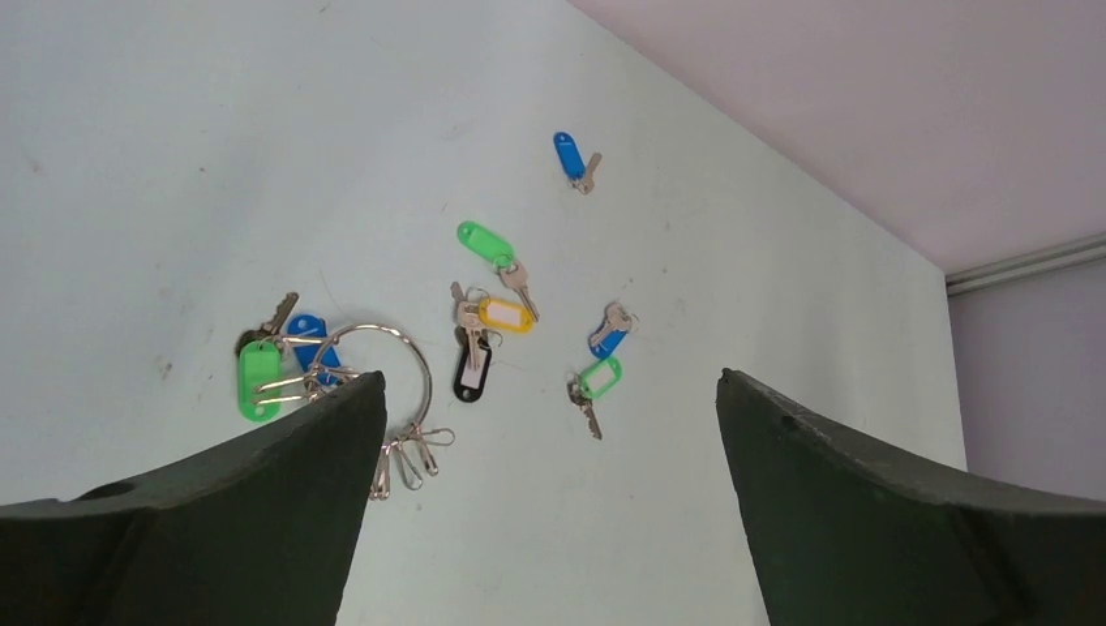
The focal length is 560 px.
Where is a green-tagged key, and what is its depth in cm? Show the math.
Position in the image: (485, 241)
Edge pixels: (459, 225), (512, 262)
Span in pixels = √((512 − 459)² + (262 − 225)²) = 65 px
Actual span ≈ 5.1 cm
Depth = focal length × actual span ÷ span in pixels = 560 × 5.1 ÷ 65 = 43.9 cm
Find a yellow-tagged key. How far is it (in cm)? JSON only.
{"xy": [504, 316], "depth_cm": 43.8}
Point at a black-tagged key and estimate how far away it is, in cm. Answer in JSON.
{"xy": [470, 372], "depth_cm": 41.1}
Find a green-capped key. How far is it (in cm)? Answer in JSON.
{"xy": [257, 380], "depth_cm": 33.4}
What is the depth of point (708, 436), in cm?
52.8
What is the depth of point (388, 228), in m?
0.41
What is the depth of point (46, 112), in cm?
31.4
